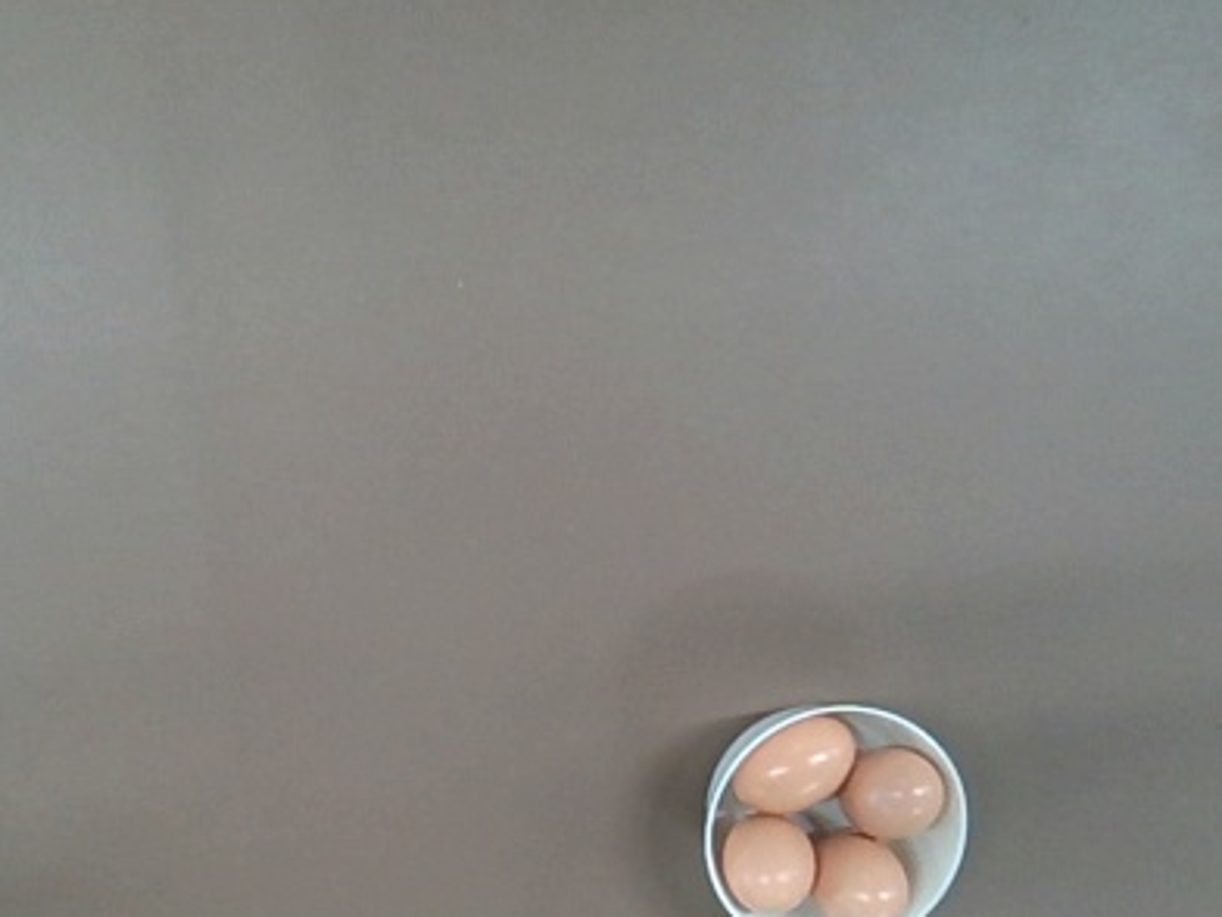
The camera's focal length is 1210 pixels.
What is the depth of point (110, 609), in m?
0.553
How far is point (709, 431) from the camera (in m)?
0.543
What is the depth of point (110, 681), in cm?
56.0
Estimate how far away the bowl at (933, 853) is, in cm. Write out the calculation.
Real span ≈ 11.6 cm
Opposite edges: (706, 831), (964, 831)
Span in pixels = 964 - 706 = 258 px
Distance from the camera = focal length · real span / span in pixels = 1210 · 11.6 / 258 = 54.4 cm
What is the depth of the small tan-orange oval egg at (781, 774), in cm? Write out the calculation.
Real span ≈ 5.7 cm
Opposite edges: (737, 797), (851, 740)
Span in pixels = √((851 - 737)² + (797 - 740)²) = 127 px
Distance from the camera = focal length · real span / span in pixels = 1210 · 5.7 / 127 = 54.3 cm
